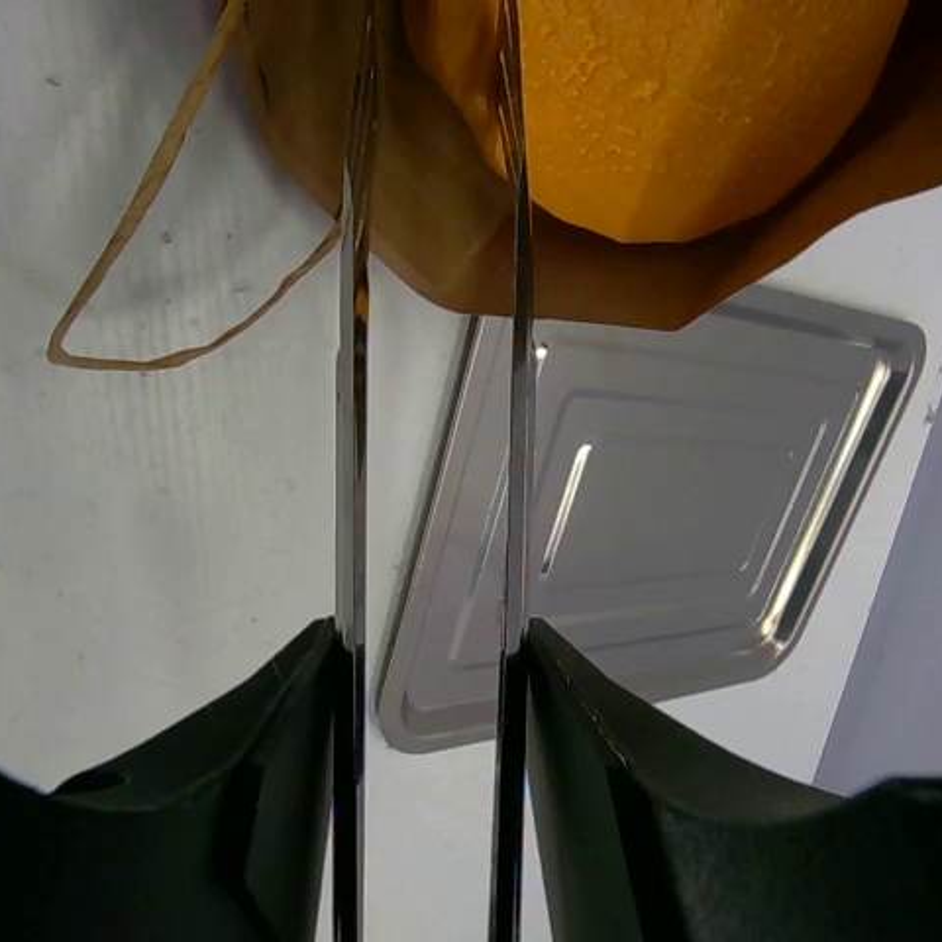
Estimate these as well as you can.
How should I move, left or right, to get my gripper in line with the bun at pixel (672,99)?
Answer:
right
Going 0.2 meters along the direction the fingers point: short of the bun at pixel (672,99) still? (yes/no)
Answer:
no
